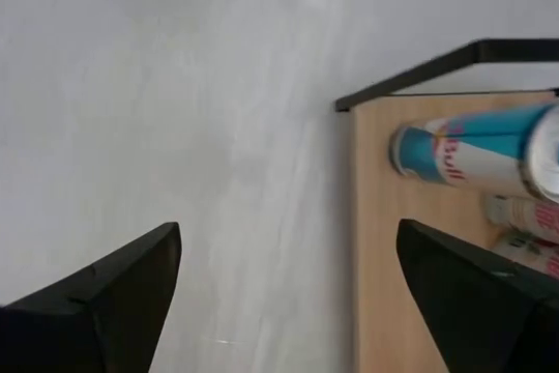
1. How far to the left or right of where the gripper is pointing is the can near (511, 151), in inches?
Something like 4.8 inches to the right.
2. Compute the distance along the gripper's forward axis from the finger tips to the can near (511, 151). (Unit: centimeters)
It's 7.3 centimeters.
